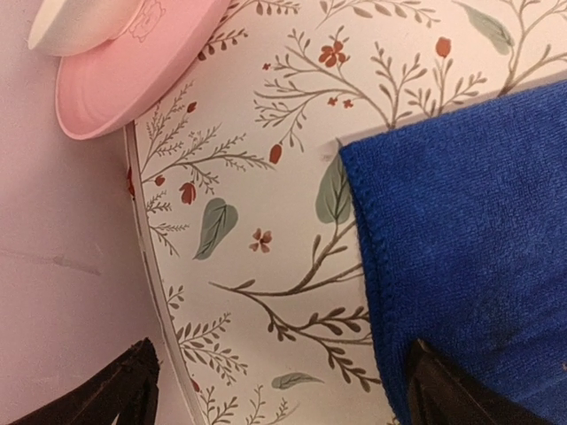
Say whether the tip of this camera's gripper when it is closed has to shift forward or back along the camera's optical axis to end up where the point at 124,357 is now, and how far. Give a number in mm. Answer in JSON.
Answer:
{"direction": "back", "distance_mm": 17}

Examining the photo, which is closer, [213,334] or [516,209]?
[516,209]

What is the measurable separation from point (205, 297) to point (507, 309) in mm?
131

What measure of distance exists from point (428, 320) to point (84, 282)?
8.28 inches

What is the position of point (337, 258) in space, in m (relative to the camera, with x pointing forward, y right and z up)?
(0.113, 0.022, -0.019)

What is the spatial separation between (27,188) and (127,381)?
6.76 inches

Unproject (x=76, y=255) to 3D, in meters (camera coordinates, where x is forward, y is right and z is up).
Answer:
(0.181, -0.146, -0.033)

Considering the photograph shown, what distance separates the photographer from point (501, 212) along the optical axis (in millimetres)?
84

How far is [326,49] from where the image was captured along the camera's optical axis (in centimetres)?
12.0

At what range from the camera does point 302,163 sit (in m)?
0.123

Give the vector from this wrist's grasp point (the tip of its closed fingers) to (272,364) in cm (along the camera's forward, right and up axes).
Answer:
(2.9, -0.4, -1.8)

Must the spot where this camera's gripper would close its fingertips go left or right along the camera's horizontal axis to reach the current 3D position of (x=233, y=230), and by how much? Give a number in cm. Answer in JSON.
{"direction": "left", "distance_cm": 2.2}

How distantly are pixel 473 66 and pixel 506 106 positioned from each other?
0.85 inches

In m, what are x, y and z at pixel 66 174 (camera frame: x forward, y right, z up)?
(0.192, -0.165, 0.026)

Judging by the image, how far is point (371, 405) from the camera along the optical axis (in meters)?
0.102

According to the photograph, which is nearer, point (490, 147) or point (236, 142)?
point (490, 147)

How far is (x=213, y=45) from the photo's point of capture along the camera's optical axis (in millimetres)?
151

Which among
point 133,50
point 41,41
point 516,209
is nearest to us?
point 516,209

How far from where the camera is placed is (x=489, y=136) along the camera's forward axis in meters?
0.086

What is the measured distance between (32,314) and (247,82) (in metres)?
0.189

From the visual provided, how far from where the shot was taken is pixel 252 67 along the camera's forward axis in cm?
13.8

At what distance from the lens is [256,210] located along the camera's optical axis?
0.131 metres

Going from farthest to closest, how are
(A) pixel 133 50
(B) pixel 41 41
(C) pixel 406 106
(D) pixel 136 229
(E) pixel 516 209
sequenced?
(D) pixel 136 229 → (A) pixel 133 50 → (B) pixel 41 41 → (C) pixel 406 106 → (E) pixel 516 209

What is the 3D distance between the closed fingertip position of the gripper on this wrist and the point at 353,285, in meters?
0.039

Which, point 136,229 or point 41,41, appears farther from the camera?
point 136,229

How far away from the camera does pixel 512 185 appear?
0.083 meters

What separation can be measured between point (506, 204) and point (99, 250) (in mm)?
246
